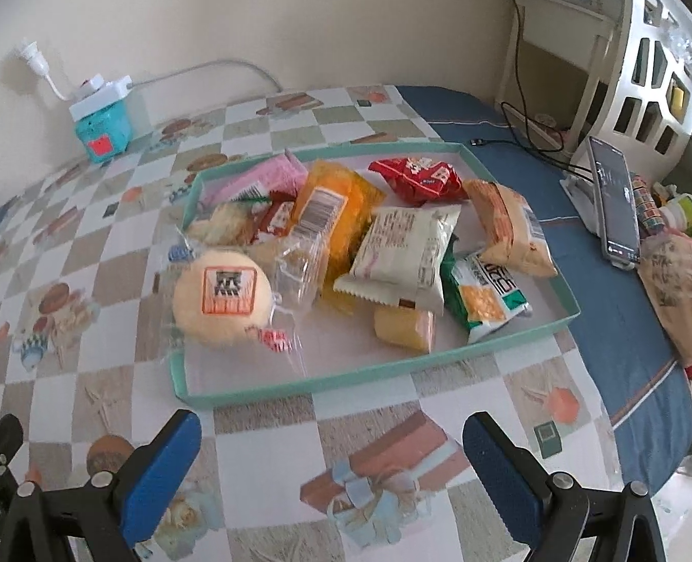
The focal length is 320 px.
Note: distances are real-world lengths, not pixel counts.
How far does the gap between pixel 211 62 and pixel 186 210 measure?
35.5 cm

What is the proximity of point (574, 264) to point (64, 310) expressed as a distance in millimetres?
524

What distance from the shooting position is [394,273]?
0.177 meters

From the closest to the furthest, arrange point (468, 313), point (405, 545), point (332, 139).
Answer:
point (405, 545) < point (468, 313) < point (332, 139)

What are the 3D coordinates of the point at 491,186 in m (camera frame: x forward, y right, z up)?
(0.240, 0.123, 0.083)

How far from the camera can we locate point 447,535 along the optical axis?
0.132 m

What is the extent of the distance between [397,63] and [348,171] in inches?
17.25

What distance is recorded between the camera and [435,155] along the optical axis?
0.334 meters

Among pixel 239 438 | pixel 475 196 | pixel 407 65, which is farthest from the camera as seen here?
pixel 407 65

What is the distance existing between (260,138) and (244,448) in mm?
367

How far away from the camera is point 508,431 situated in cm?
17.4

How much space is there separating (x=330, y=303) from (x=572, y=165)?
0.427m

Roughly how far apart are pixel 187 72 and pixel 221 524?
60.3cm

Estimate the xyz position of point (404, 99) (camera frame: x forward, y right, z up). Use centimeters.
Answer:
(47.3, 10.2, 31.5)

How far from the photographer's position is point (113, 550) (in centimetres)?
3.1

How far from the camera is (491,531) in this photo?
0.429 feet

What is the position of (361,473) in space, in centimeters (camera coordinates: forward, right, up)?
(15.9, 1.1, -11.1)

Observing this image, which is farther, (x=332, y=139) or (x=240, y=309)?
(x=332, y=139)

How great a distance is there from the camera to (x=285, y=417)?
181mm

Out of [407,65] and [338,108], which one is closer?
[338,108]

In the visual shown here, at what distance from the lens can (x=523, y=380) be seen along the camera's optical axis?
0.197 metres

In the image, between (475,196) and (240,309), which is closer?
(240,309)

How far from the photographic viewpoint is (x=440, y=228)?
18.5 centimetres
